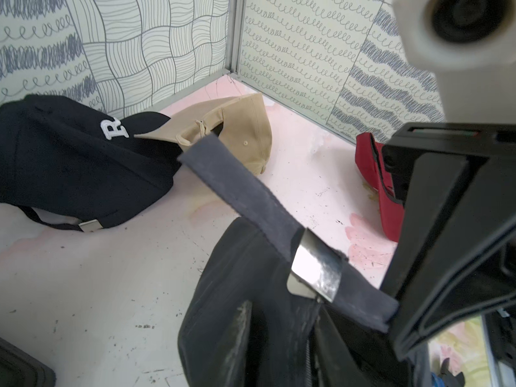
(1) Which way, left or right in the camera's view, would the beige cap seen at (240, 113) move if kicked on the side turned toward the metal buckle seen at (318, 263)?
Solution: Left
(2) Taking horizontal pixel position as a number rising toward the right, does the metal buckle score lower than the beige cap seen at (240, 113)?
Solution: No
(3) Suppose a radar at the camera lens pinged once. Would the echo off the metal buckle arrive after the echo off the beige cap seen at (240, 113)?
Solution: No
